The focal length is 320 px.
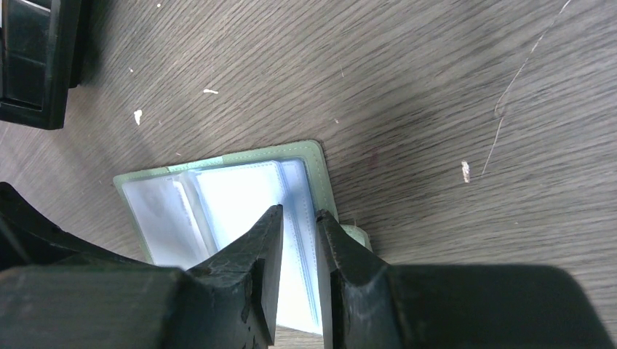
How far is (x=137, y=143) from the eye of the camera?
0.203m

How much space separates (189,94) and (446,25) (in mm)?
126

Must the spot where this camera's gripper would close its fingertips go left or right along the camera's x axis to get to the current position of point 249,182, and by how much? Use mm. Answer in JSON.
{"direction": "left", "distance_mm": 25}

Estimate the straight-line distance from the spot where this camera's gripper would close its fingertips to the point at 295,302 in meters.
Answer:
0.053

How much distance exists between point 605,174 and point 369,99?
0.262 feet

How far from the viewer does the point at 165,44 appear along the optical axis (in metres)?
0.165

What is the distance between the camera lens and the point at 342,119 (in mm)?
133

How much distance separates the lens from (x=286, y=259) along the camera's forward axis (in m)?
0.163

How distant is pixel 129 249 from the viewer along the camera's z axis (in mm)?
253

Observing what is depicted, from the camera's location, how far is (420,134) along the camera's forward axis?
0.393ft

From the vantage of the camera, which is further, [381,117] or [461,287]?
[381,117]

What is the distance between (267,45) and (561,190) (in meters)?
0.124

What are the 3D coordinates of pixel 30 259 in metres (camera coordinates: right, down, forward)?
(-0.149, 0.044, 0.169)

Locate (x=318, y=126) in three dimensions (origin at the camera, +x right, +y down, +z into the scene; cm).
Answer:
(0.6, -2.3, 13.9)

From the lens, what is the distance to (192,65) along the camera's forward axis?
0.161m

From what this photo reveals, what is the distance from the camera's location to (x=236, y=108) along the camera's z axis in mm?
157

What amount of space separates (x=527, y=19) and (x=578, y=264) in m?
0.085

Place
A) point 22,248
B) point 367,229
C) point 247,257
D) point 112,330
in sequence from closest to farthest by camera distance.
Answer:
point 112,330 → point 247,257 → point 367,229 → point 22,248

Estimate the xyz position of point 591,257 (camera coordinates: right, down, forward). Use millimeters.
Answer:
(98, 27, 107)

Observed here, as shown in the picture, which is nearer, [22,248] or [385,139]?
[385,139]

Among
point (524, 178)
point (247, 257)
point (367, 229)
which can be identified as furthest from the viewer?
point (367, 229)

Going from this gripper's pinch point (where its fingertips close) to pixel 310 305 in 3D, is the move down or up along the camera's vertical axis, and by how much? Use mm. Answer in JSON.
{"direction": "down", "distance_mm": 49}

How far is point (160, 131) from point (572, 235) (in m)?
0.203

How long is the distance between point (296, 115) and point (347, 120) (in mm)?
24

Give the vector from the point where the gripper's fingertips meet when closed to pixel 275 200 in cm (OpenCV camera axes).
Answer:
(-1.2, -0.7, 0.7)

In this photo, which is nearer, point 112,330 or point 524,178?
point 112,330

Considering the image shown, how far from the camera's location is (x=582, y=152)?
99 millimetres
